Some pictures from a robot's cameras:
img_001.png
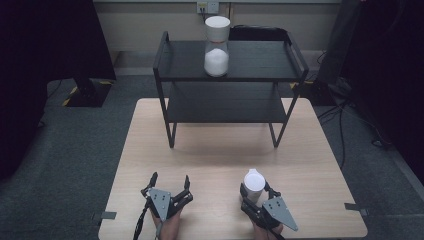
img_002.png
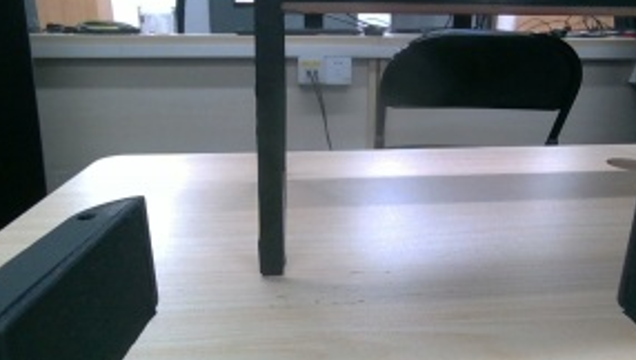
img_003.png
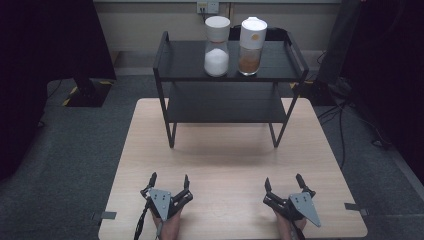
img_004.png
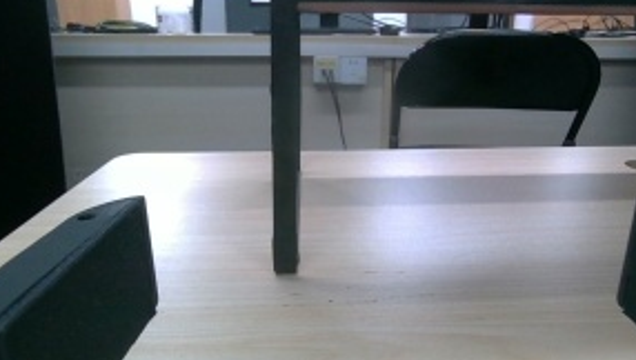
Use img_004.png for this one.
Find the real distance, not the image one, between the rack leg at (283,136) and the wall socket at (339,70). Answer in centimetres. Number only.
129.7

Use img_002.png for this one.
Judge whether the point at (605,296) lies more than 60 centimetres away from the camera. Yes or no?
No.

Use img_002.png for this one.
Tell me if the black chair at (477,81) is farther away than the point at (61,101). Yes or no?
No.

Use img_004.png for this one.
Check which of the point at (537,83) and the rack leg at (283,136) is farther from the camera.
point at (537,83)

